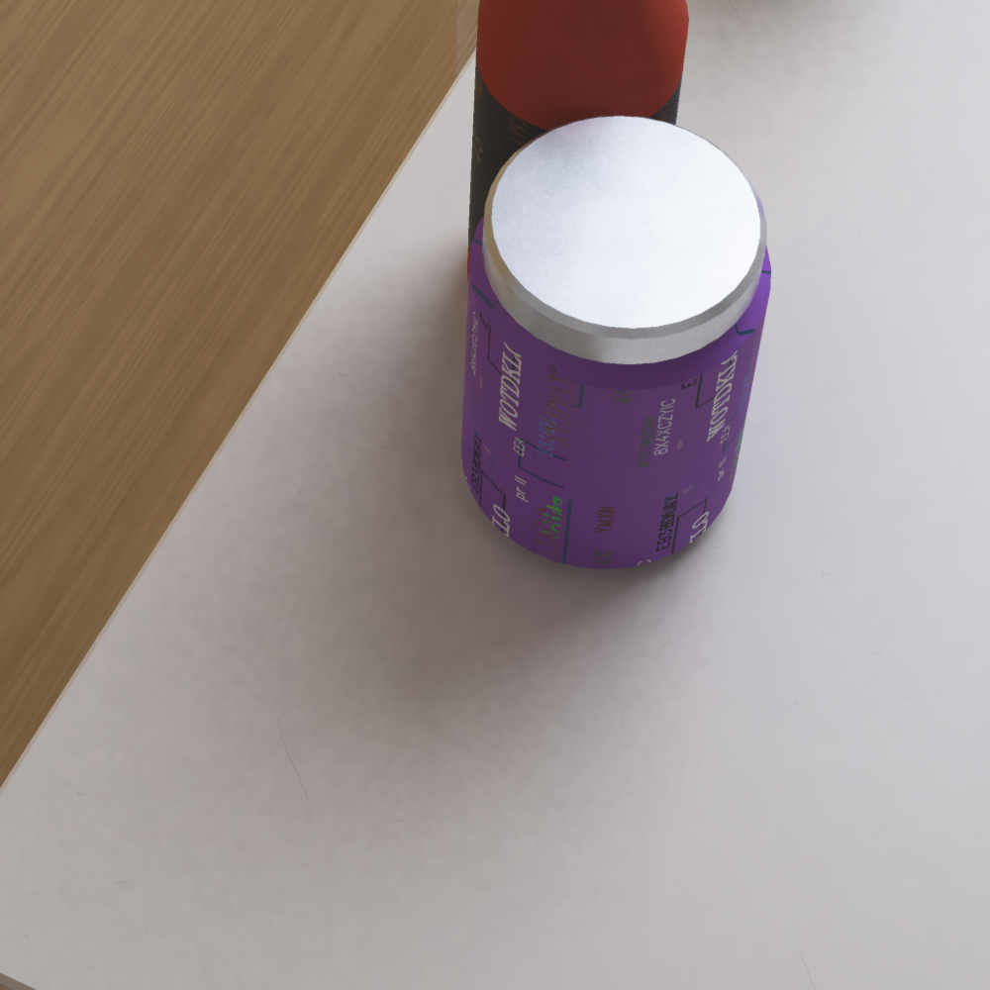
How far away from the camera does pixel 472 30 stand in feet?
6.711

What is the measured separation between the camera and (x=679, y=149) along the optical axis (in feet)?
2.490

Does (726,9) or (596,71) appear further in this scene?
(726,9)

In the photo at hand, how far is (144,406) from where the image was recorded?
1636 mm

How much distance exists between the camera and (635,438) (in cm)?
75.9

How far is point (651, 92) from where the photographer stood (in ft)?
2.545

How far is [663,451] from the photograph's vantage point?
76.8 centimetres

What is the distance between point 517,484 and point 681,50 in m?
0.127

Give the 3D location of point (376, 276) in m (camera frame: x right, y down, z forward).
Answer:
(-0.036, -0.067, 0.876)

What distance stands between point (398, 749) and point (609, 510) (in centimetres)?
8.8

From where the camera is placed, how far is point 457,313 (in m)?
0.869

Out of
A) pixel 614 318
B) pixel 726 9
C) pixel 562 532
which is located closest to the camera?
pixel 614 318

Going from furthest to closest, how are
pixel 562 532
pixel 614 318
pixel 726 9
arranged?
pixel 726 9
pixel 562 532
pixel 614 318

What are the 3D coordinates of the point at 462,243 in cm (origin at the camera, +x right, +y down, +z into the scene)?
(-1.0, -7.8, 88.4)

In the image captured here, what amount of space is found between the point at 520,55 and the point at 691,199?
0.062 metres

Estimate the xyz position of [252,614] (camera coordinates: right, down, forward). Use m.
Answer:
(-0.068, 0.034, 0.809)

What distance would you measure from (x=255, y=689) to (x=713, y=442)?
144 millimetres

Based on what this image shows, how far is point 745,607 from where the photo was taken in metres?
0.816

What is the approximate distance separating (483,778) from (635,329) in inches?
5.43

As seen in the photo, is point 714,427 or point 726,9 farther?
point 726,9

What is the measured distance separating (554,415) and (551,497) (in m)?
0.039

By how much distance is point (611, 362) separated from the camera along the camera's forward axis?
736mm

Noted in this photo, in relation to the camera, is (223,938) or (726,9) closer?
(223,938)
